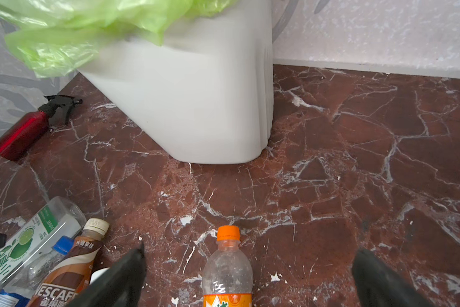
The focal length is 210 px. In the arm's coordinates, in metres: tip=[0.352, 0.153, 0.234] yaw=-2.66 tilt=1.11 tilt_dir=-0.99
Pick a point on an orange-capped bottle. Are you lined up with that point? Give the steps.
Orange-capped bottle: pixel (227, 276)
Spot straight below the gripper: (279, 287)
Gap right in the picture ≈ -0.054 m
Gap up in the picture ≈ 0.009 m
Picture right, in the arm's axes = (cos(yaw), sin(yaw)) = (cos(-2.66), sin(-2.66)) = (-0.886, -0.463)
Picture up, in the arm's axes = (-sin(yaw), cos(yaw)) = (0.463, -0.886)
Move = gap right · picture right + gap up · picture up = -0.054 · (-0.886, -0.463) + 0.009 · (0.463, -0.886) = (0.052, 0.017) m
Target = tip + move = (0.352, 0.153) + (0.052, 0.017) = (0.404, 0.170) m
Length of the move = √(0.052² + 0.017²) = 0.055 m
Lined up (within 0.02 m)? 0.055 ≥ 0.02, so no
